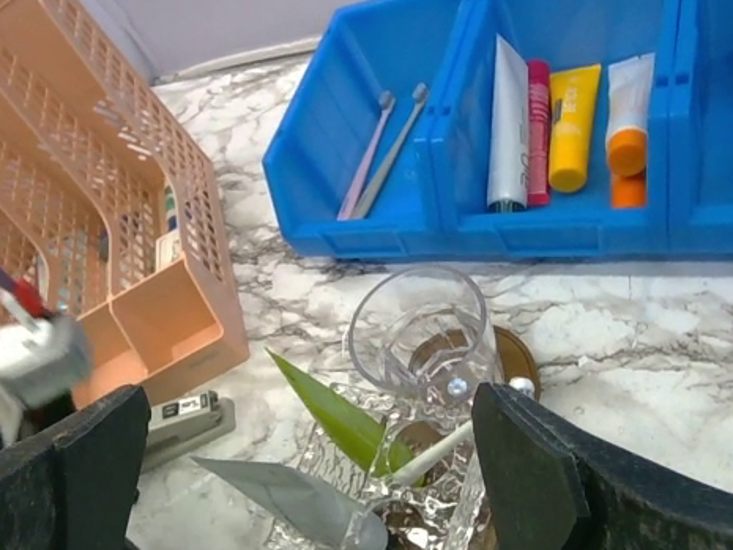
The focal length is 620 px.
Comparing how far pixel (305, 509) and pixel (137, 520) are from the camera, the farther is pixel (137, 520).
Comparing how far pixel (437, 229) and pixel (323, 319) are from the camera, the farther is pixel (323, 319).
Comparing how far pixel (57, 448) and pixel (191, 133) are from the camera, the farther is pixel (191, 133).
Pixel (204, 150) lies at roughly 79.8 cm from the camera.
